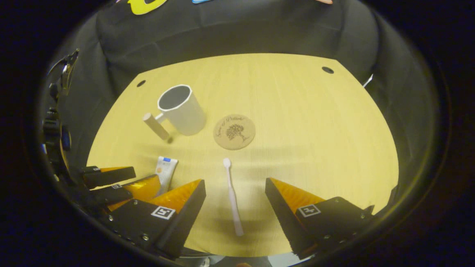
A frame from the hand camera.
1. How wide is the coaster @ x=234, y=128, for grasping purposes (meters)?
0.082 meters
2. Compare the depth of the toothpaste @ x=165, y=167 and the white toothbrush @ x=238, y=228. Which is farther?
the toothpaste
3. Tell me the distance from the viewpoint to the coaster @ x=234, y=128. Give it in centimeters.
26.4 centimeters
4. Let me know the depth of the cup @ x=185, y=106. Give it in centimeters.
20.3 centimeters
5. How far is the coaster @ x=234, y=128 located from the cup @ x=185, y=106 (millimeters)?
107 millimeters
